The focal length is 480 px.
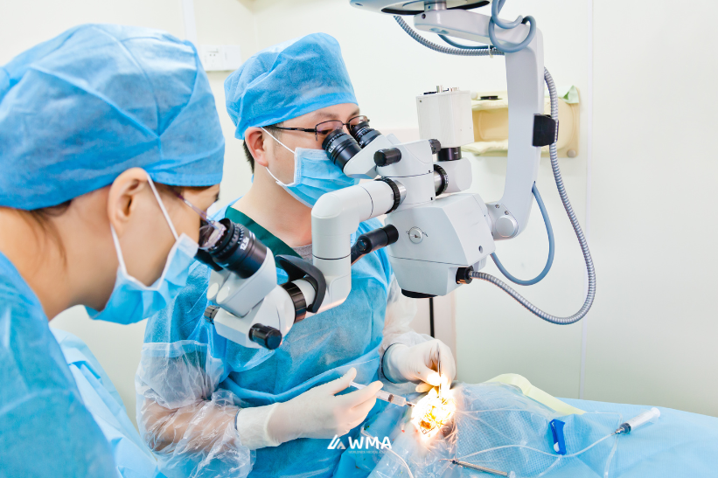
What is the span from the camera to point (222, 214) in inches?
48.9

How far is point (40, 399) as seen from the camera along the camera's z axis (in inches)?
21.3

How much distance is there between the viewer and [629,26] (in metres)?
1.31

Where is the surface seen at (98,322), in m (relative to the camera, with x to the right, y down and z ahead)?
(-1.20, 0.38, 2.22)

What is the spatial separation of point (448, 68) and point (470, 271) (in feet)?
3.86

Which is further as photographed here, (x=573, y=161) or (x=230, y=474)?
(x=573, y=161)

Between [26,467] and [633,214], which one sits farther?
[633,214]

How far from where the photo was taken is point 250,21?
2678 mm

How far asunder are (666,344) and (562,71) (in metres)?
0.88

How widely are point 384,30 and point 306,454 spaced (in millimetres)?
1636

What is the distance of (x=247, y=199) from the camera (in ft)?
4.06

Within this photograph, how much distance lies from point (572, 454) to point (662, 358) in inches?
23.1

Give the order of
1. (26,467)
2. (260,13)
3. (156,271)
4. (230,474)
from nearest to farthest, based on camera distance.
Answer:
(26,467) < (156,271) < (230,474) < (260,13)

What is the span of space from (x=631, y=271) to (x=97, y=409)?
1.75 m

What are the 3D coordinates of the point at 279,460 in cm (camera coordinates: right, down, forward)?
(-18, 51, 112)

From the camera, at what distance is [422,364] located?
4.21ft

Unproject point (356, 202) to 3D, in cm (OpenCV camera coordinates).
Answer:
(0, -6, 76)

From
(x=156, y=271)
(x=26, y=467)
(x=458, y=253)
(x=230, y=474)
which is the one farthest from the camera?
(x=230, y=474)

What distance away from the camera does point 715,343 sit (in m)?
1.33

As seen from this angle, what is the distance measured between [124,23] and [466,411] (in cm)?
220

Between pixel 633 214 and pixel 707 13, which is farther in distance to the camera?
pixel 633 214

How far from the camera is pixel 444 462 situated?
1080mm

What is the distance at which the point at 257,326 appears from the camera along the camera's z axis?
71 centimetres
